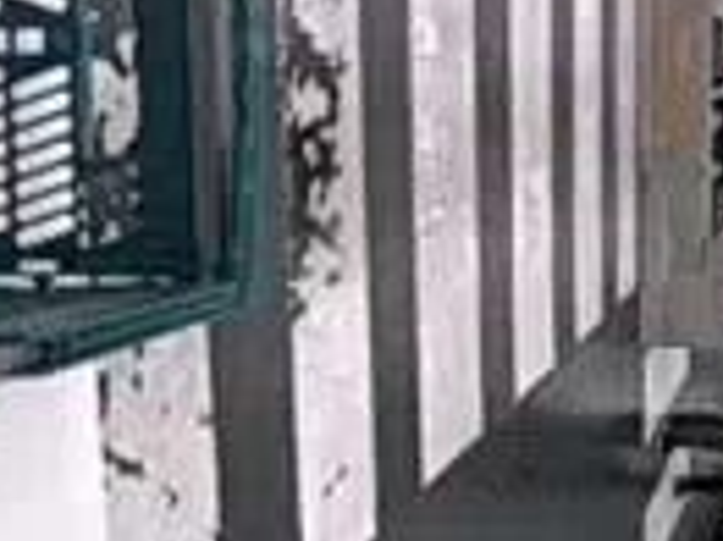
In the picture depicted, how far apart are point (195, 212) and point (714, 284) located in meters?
6.549

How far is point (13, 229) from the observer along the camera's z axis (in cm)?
49.4

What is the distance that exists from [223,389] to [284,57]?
680 millimetres

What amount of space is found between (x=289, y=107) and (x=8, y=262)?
2060 mm

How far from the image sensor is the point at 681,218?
6840 mm

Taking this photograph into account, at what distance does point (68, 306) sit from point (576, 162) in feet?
15.191

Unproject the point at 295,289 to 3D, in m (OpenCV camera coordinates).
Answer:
(-0.121, 0.040, 2.587)

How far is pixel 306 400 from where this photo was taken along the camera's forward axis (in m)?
2.636

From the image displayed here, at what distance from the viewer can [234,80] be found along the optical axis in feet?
1.496

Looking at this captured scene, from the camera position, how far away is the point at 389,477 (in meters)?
3.087

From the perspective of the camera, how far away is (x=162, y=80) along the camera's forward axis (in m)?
0.462

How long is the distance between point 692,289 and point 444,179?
3.639 meters

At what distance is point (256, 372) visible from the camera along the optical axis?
2.431 m

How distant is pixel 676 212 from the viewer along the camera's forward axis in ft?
22.303

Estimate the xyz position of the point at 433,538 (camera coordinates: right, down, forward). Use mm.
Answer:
(210, 748, 3386)

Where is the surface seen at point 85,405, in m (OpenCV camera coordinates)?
(-0.132, 0.068, 0.649)

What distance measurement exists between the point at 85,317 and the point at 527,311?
12.859ft

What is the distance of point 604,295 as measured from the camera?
548.6 cm
